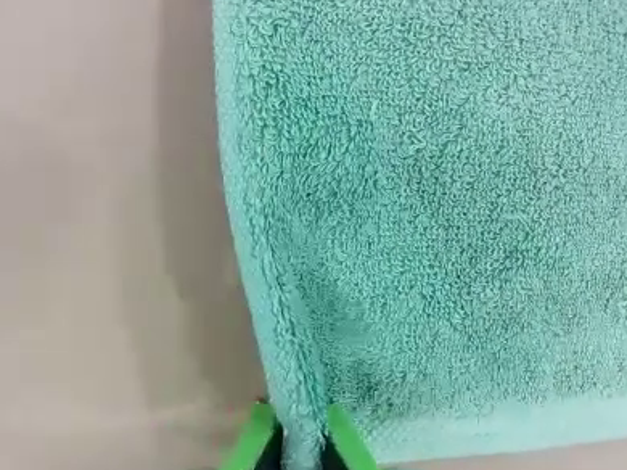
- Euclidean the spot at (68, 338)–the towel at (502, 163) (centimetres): 11.5
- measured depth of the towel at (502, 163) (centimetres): 13.3
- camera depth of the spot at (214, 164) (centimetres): 13.1
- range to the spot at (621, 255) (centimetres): 14.3
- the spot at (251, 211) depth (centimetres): 12.7
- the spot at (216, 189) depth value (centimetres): 13.3
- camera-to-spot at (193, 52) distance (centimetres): 12.5
